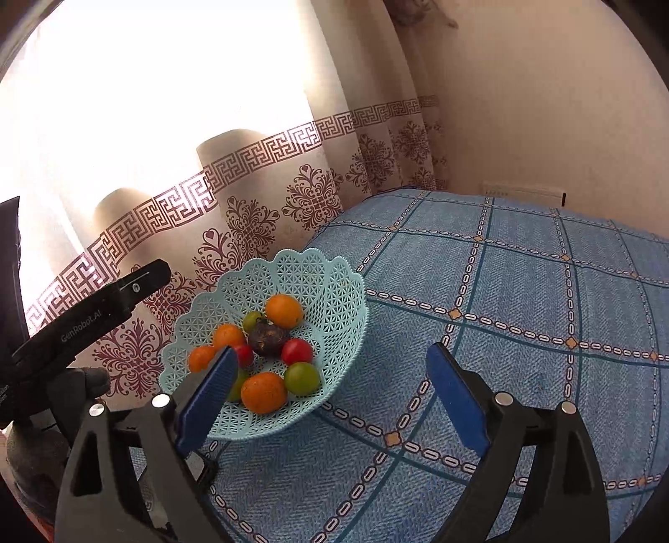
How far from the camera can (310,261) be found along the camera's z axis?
0.285m

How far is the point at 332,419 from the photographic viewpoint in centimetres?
18.4

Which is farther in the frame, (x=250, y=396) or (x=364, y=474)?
(x=250, y=396)

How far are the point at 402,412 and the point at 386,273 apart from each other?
166mm

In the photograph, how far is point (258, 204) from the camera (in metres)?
0.455

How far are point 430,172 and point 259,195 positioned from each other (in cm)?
58.9

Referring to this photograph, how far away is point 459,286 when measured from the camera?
25.0 centimetres

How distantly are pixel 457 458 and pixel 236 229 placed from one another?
43.9cm

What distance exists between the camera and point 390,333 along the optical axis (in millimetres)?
235

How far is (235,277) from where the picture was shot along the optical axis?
30.3 centimetres

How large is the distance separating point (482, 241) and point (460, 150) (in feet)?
3.051

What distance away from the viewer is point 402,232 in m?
0.358

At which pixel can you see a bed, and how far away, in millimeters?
(522, 292), 215 millimeters

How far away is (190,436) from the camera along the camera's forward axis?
0.058m

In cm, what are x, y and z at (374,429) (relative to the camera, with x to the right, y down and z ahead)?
(3.2, 11.7, 16.9)

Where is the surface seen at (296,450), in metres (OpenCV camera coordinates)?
(-0.028, 0.137, 0.168)

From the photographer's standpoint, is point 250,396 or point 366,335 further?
point 366,335

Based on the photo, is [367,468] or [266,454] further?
[266,454]
